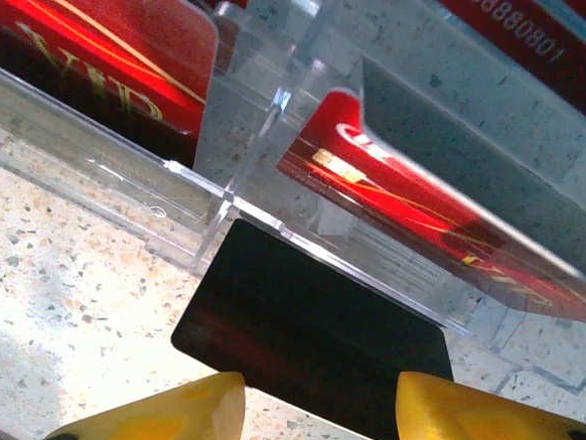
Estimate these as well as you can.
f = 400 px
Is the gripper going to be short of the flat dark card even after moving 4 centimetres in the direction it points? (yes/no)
No

